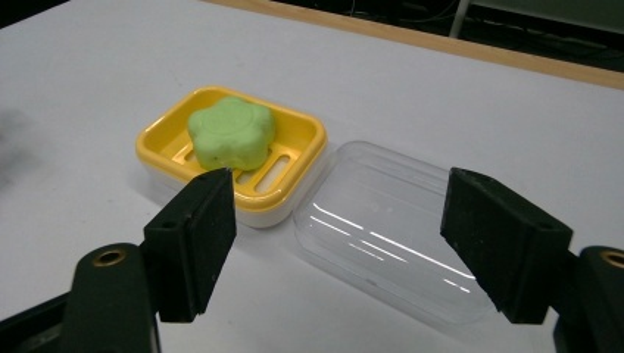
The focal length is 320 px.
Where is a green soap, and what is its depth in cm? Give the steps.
Location: (230, 127)
Edge pixels: (189, 133), (274, 133)
Span in pixels = 274 − 189 = 85 px
Physical span ≈ 6.2 cm
Distance = focal length × physical span ÷ span in pixels = 320 × 6.2 ÷ 85 = 23.3 cm
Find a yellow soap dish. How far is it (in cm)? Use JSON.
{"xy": [270, 190], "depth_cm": 20.5}
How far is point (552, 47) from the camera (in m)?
1.556
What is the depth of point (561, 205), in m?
0.229
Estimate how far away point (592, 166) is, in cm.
25.1
